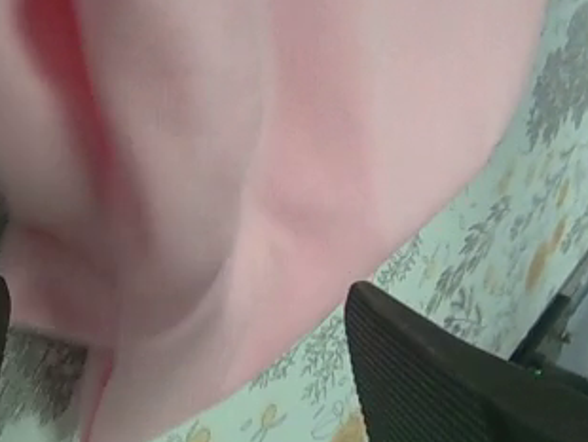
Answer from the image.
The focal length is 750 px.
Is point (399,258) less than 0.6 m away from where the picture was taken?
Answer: Yes
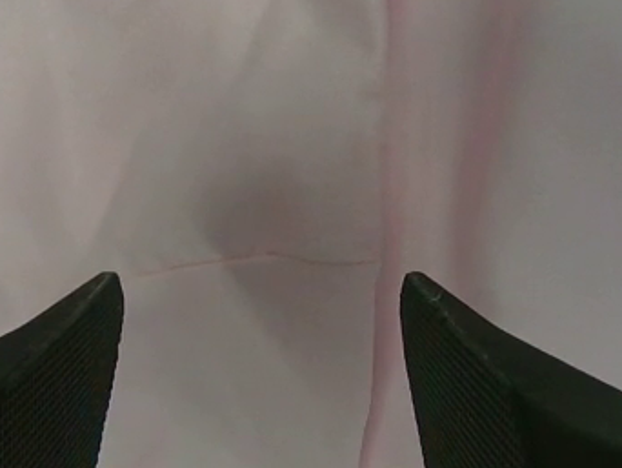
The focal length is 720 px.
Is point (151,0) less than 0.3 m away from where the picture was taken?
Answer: Yes
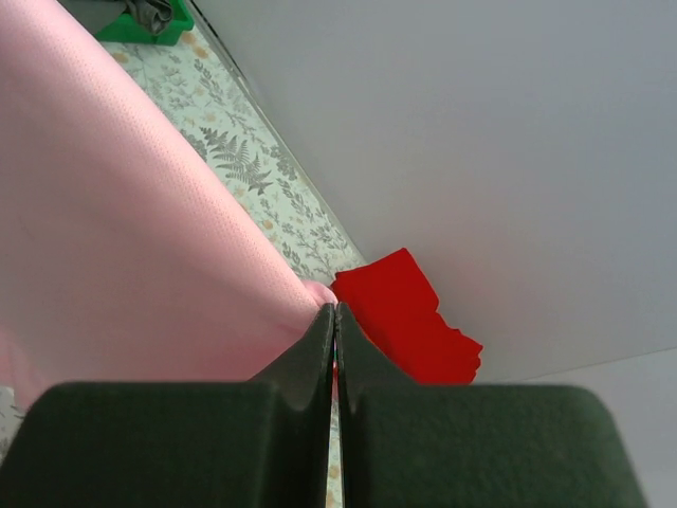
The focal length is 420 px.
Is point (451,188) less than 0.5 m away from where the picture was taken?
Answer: No
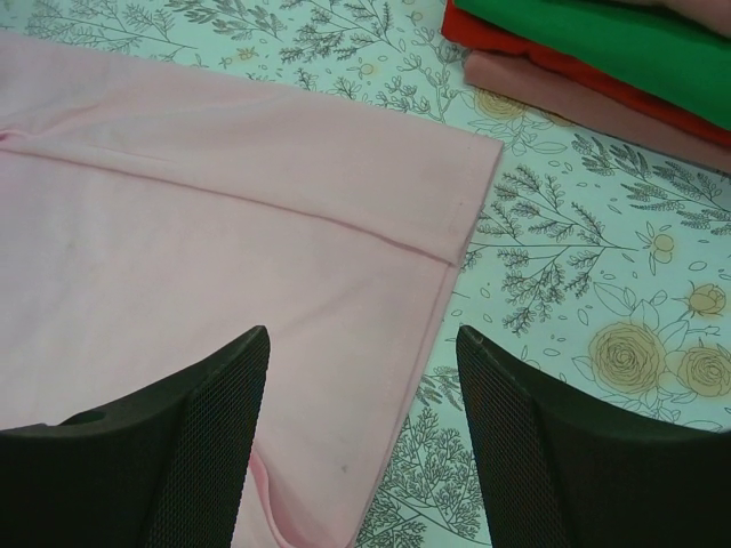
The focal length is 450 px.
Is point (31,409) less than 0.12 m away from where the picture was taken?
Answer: No
